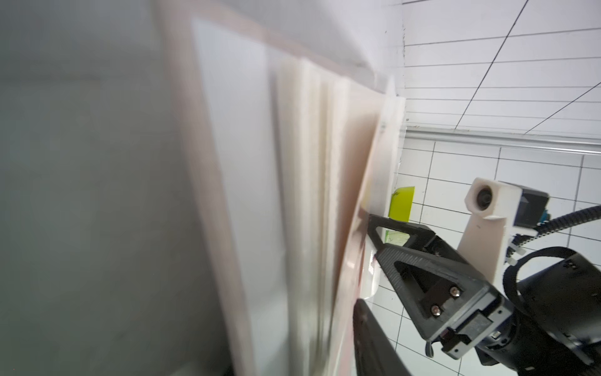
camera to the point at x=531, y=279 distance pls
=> 20.6 cm
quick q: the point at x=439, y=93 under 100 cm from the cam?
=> Yep
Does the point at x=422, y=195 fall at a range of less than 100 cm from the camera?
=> Yep
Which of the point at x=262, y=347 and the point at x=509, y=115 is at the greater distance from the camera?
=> The point at x=509, y=115
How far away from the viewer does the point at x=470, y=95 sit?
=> 42.5 cm
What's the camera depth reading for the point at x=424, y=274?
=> 17.7 cm
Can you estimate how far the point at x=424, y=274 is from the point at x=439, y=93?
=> 40.4 cm
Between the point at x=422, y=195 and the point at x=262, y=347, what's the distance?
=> 70.9 cm
